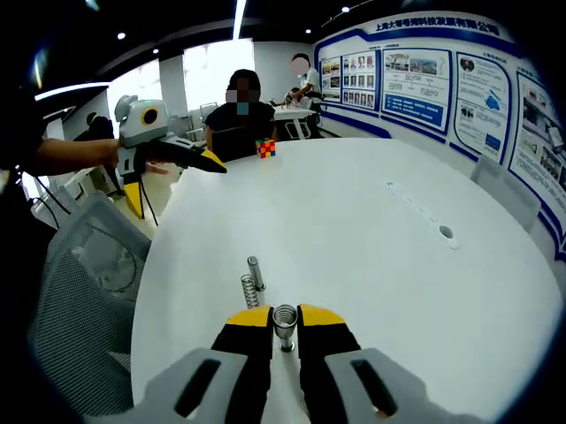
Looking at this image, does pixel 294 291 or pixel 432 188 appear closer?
pixel 294 291

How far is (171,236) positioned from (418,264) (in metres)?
0.452

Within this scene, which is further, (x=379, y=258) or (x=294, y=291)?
(x=379, y=258)

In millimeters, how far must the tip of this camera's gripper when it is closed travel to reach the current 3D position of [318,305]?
102

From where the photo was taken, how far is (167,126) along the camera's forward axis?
8.60 inches

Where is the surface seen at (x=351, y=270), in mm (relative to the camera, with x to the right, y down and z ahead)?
(93, 74, 248)

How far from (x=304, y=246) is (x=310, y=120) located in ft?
8.253

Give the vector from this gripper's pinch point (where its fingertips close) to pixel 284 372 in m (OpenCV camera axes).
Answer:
(-0.006, 0.098, 0.020)

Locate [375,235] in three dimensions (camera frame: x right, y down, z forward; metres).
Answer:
(0.157, 0.029, 0.302)

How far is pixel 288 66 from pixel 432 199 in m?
4.718

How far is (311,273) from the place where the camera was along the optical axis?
0.820ft

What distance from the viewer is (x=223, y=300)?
21.8 cm

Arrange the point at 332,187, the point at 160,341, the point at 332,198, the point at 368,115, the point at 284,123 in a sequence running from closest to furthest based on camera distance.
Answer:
the point at 160,341 → the point at 332,198 → the point at 332,187 → the point at 284,123 → the point at 368,115

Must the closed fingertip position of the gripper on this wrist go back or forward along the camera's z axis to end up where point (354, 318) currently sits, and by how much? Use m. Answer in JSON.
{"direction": "forward", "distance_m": 0.066}

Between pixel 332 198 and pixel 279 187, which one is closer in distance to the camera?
pixel 332 198

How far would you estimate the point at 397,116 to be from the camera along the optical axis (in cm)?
193.4

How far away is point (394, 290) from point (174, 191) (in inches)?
22.39

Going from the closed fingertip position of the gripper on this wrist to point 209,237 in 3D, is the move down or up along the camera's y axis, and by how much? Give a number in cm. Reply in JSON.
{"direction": "up", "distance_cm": 2.8}

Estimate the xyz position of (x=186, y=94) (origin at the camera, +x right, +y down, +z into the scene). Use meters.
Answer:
(-2.330, -2.907, 3.162)

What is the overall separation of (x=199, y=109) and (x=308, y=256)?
4659mm

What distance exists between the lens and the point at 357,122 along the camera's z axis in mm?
2838

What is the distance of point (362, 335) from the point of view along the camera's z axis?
17.2 centimetres

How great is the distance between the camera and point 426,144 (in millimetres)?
1644

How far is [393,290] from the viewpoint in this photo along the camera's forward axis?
0.214 meters

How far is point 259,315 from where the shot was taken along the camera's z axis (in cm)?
8.8

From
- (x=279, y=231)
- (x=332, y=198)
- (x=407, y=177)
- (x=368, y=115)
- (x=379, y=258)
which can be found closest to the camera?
(x=379, y=258)

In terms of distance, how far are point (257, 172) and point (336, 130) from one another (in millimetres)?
3720
